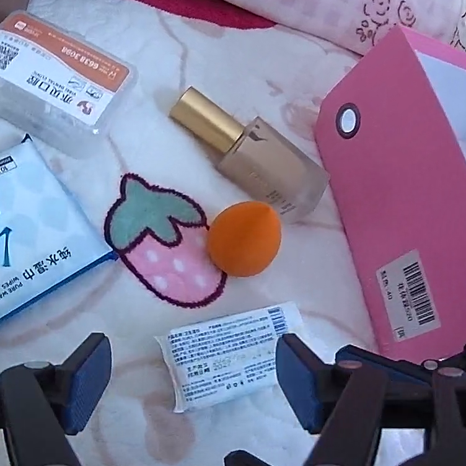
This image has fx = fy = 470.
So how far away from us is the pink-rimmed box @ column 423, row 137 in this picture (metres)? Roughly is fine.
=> 0.25 metres
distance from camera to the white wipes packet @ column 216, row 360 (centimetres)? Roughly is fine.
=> 22 centimetres
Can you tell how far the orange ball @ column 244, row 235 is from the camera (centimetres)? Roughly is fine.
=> 24 centimetres
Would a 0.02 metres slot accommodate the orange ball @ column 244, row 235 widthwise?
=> no
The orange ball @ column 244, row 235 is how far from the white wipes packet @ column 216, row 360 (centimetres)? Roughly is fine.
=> 7 centimetres
